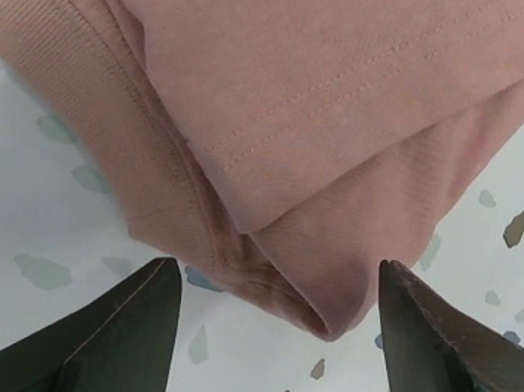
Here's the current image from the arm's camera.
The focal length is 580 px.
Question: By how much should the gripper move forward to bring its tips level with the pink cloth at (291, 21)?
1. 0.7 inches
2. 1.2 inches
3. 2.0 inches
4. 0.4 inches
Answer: 3.

